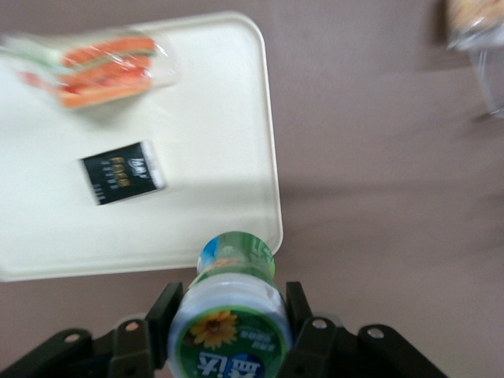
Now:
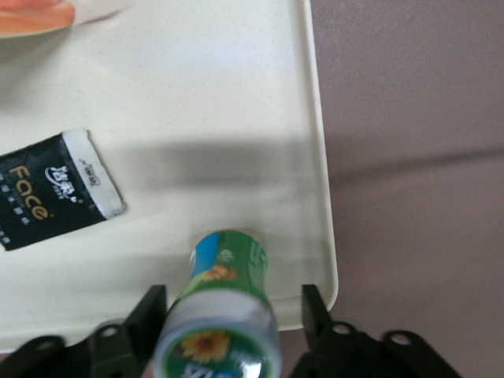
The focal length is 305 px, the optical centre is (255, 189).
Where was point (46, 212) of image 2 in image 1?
[129, 182]
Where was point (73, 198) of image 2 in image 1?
[143, 175]
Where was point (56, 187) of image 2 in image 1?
[133, 169]
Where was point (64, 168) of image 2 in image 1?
[141, 159]
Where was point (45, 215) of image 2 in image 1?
[128, 183]
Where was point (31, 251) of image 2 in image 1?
[105, 210]
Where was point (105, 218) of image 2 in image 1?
[156, 188]
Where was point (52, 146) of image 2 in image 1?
[136, 148]
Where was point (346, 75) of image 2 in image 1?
[288, 120]
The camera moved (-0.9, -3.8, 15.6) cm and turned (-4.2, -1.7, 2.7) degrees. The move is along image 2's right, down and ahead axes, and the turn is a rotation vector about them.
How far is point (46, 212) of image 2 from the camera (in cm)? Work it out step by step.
Same point in image 1: (129, 182)
Lens distortion: small
Without the rotation = (129, 182) rotated by (4.2, 1.7, -2.7) degrees = (138, 165)
Disparity in x = 138 - 46 = 92 px
Pixels from centre = 138 - 255 = -117 px
Depth = (focal length * move right - pixels from centre * move ahead) / disparity = (305 * (-0.9) - (-117) * 15.6) / 92 = (-274.5 - (-1825.2)) / 92 = 1550.7 / 92 = 16.9 cm
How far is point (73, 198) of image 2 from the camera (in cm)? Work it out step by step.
Same point in image 1: (143, 175)
Lens distortion: small
Without the rotation = (143, 175) rotated by (4.2, 1.7, -2.7) degrees = (152, 158)
Disparity in x = 152 - 73 = 79 px
Pixels from centre = 152 - 255 = -103 px
Depth = (focal length * move right - pixels from centre * move ahead) / disparity = (305 * (-0.9) - (-103) * 15.6) / 79 = (-274.5 - (-1606.8)) / 79 = 1332.3 / 79 = 16.9 cm
